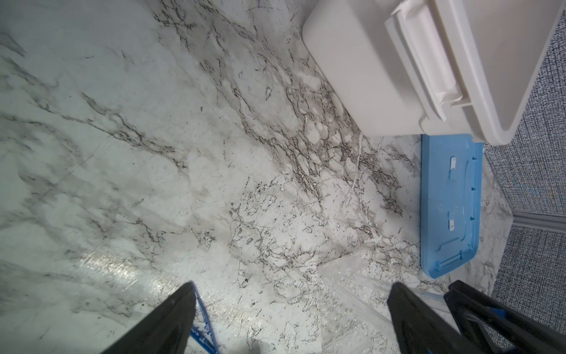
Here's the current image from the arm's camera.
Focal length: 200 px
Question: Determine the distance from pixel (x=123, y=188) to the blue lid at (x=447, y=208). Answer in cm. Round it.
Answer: around 60 cm

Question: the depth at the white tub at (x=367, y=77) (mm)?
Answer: around 239 mm

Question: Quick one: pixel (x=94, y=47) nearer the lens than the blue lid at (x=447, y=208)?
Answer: yes

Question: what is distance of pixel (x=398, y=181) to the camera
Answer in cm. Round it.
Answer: around 39 cm

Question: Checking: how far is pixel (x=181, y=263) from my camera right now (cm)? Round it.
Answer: around 22 cm

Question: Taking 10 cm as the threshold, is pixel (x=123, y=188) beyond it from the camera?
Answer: yes

